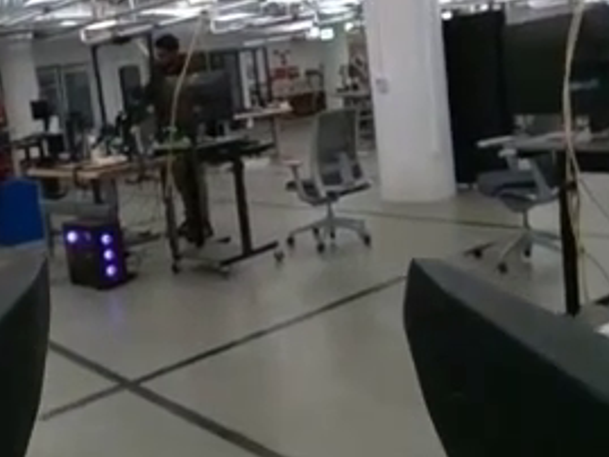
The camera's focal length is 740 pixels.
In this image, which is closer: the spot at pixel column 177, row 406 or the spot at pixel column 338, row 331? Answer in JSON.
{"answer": "spot at pixel column 177, row 406"}
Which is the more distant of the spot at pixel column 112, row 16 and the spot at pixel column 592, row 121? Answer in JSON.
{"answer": "spot at pixel column 112, row 16"}
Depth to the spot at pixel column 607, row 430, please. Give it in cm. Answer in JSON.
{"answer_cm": 7}
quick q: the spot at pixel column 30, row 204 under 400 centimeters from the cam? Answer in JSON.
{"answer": false}
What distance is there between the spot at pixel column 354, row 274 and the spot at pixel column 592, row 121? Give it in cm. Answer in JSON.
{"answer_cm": 218}
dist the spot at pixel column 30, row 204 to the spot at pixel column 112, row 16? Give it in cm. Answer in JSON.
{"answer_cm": 177}
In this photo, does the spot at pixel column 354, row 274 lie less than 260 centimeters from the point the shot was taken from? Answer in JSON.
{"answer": false}
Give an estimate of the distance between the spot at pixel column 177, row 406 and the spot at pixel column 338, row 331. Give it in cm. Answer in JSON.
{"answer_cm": 114}
